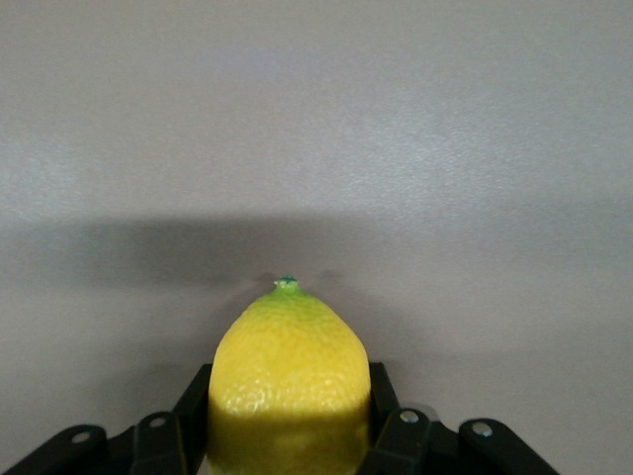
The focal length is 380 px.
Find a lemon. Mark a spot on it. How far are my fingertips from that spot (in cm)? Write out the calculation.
Where the fingertips would meet: at (293, 378), depth: about 16.4 cm
Lemon: at (289, 385), depth: about 11.5 cm
Ahead = object depth - fingertip depth = 11.5 - 16.4 = -4.9 cm
Right of the fingertips: about 0.2 cm
Down from the fingertips: about -1.6 cm
Total distance = sqrt(ahead^2 + right^2 + down^2) = sqrt((-4.9)^2 + 0.2^2 + (-1.6)^2) = 5.2 cm
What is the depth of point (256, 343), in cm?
12.5
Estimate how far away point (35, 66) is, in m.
0.155
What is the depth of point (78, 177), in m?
0.159
